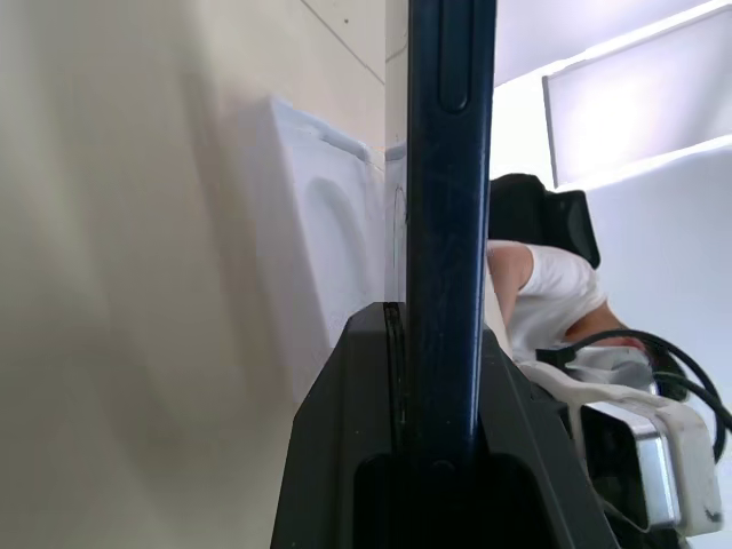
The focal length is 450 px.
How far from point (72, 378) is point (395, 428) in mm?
74

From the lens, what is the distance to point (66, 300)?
0.322 feet

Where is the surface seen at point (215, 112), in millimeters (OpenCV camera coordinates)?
(-57, -61, 167)

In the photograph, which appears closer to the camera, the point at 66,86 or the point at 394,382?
the point at 394,382

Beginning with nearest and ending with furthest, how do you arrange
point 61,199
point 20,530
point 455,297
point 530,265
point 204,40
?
point 455,297 < point 20,530 < point 61,199 < point 204,40 < point 530,265

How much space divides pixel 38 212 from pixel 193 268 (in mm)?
45

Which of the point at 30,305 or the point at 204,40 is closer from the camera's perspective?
the point at 30,305

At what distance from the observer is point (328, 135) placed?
0.839 ft

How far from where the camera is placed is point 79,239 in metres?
0.10

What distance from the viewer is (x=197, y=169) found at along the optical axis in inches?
5.89

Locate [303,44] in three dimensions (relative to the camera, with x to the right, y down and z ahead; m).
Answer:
(-0.038, -0.137, 0.263)

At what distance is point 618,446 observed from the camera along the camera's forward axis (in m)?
0.17

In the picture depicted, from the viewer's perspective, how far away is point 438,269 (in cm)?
5.8

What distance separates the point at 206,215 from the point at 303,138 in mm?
91

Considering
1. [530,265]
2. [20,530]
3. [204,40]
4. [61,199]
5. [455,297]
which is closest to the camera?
[455,297]

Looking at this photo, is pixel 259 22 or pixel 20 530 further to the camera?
pixel 259 22

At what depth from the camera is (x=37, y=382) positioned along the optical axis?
8.8 centimetres

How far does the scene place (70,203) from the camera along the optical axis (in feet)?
0.34

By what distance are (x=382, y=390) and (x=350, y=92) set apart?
29.0 cm

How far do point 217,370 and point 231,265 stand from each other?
0.122 feet

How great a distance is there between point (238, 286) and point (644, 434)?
0.15m

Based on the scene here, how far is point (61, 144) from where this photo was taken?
0.350 ft

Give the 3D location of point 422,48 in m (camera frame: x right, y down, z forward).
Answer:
(0.007, -0.029, 0.056)
